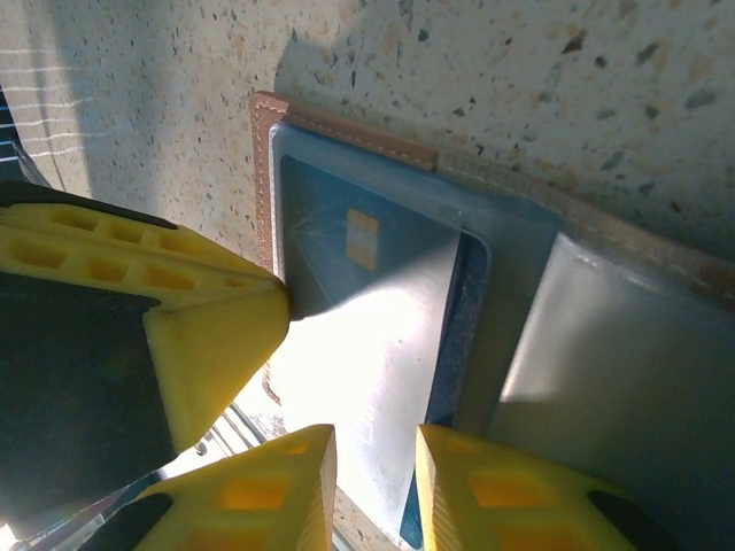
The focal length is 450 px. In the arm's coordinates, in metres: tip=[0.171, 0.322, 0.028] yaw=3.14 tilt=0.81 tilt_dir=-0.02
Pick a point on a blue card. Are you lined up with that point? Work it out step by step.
Blue card: at (379, 346)
Spot straight below the gripper: (402, 427)
Error right in the picture ≈ -0.007 m
Error up in the picture ≈ 0.018 m
Picture right, in the arm's axes = (cos(yaw), sin(yaw)) = (cos(3.14), sin(3.14)) = (-1.000, 0.002)
Picture up, in the arm's axes = (-sin(yaw), cos(yaw)) = (-0.002, -1.000)
Move = error right * picture right + error up * picture up = -0.007 * (-1.000, 0.002) + 0.018 * (-0.002, -1.000) = (0.007, -0.018) m
New position = tip + move = (0.171, 0.322) + (0.007, -0.018) = (0.178, 0.304) m
Length of the move = sqrt(0.007^2 + (-0.018)^2) = 0.019 m
Lined up (within 0.02 m)? 0.019 < 0.02, so yes
